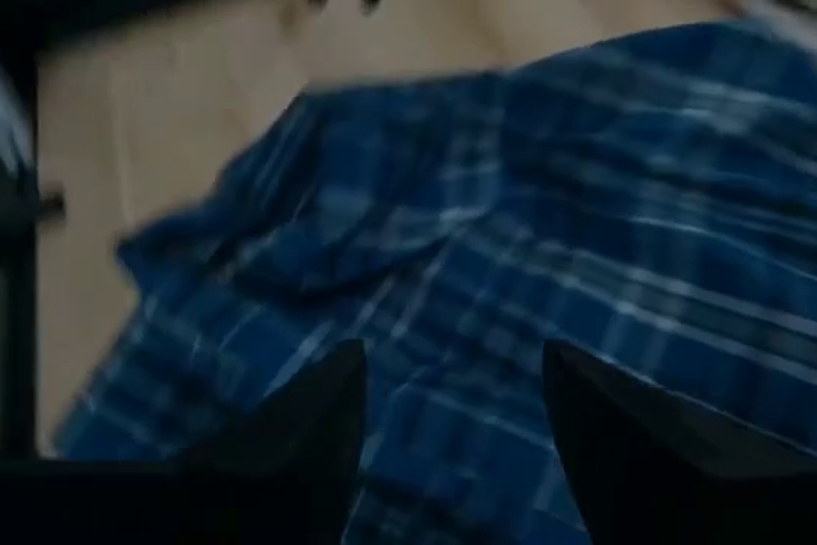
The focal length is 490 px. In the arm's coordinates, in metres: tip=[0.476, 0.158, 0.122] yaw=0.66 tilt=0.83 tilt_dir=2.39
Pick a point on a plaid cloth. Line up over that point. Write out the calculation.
Plaid cloth: at (618, 197)
Spot straight below the gripper: (480, 437)
Error right in the picture ≈ 0.080 m
Error up in the picture ≈ 0.121 m
Picture right, in the arm's axes = (cos(yaw), sin(yaw)) = (cos(0.66), sin(0.66)) = (0.790, 0.613)
Picture up, in the arm's axes = (-sin(yaw), cos(yaw)) = (-0.613, 0.790)
Move = error right × picture right + error up × picture up = 0.080 × (0.790, 0.613) + 0.121 × (-0.613, 0.790) = (-0.011, 0.145) m
New position = tip + move = (0.476, 0.158) + (-0.011, 0.145) = (0.465, 0.303) m
Distance to move = √((-0.011)² + 0.145²) = 0.145 m
Lined up before the move (within 0.02 m)? 0.145 ≥ 0.02, so no
